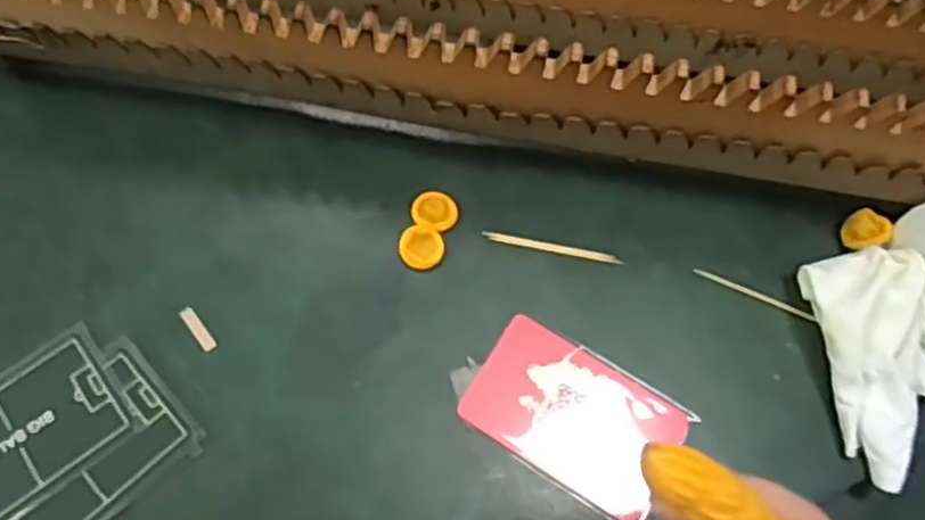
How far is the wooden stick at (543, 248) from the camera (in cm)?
35.2
